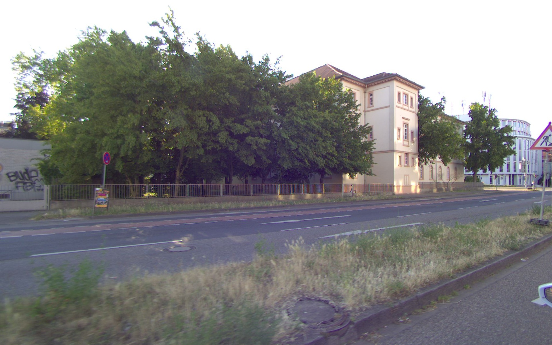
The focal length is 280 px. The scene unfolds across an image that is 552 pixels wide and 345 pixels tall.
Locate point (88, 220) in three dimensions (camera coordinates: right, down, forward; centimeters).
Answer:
(-763, 176, 1139)

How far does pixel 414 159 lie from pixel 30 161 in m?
39.9

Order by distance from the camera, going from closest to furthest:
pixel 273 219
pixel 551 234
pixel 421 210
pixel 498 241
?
pixel 498 241, pixel 551 234, pixel 273 219, pixel 421 210

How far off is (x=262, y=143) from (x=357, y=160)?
36.9ft

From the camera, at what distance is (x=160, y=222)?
10.4 metres

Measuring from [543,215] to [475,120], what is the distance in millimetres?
49820

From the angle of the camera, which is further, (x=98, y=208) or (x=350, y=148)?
(x=350, y=148)

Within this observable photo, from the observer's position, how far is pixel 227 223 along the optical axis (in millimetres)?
9773

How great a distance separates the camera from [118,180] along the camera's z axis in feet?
67.9

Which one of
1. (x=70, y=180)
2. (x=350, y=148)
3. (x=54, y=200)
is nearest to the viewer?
(x=54, y=200)

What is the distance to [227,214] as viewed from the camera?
12902mm

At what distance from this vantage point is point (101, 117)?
1616 cm

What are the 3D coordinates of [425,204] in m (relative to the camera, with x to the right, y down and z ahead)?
(8.95, 1.72, 17.15)

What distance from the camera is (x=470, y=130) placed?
5069 centimetres

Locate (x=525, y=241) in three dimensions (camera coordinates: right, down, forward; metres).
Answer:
(5.27, 1.37, 6.03)

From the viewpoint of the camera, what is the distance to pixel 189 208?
15.1 meters

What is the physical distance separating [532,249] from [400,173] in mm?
28595

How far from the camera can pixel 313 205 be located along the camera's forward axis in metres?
17.1

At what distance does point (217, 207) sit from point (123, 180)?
1002 centimetres

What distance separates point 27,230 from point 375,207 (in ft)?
47.2

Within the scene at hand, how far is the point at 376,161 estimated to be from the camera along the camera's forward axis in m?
33.2

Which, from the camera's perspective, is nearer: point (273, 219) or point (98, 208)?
point (273, 219)
